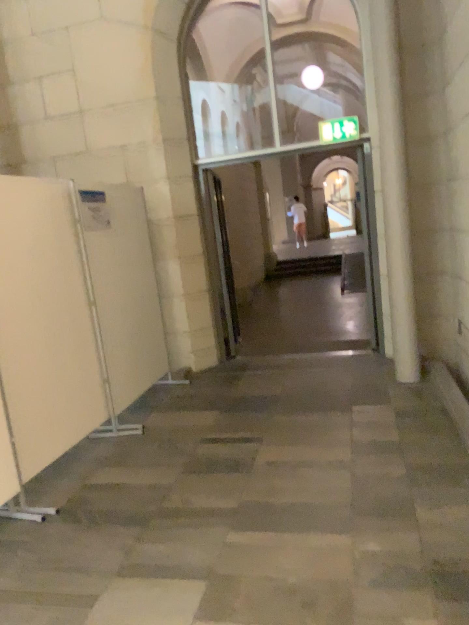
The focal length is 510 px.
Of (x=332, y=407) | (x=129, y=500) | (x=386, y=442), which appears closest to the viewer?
(x=129, y=500)

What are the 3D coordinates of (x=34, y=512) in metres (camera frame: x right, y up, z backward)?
(-1.13, -1.13, -2.86)

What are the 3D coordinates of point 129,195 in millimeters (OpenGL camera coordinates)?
(-952, 1037, -4602)

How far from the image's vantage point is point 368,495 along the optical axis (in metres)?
2.69

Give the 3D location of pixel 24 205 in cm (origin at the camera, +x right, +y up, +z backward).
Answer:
(-132, 66, -320)

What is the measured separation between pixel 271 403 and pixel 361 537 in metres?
1.92

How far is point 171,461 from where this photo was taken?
3.38 meters

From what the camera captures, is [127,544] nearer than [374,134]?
Yes

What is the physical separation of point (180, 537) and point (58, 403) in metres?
1.34

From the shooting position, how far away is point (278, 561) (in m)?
2.26

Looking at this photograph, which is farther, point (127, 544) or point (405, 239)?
point (405, 239)

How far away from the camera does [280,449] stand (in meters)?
3.37

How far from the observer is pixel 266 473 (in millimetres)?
3061

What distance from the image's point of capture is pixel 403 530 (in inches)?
93.6

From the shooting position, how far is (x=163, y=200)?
4996 mm

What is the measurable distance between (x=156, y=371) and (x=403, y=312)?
2.32 metres

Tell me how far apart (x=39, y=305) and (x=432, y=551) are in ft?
8.46

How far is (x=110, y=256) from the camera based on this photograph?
4.12m

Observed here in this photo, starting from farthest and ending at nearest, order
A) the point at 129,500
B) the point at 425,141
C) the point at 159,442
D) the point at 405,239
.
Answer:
1. the point at 425,141
2. the point at 405,239
3. the point at 159,442
4. the point at 129,500

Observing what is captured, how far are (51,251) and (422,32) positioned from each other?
320 cm

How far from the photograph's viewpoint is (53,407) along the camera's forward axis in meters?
3.32

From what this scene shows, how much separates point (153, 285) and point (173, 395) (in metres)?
1.08

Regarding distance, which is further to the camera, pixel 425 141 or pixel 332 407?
pixel 425 141
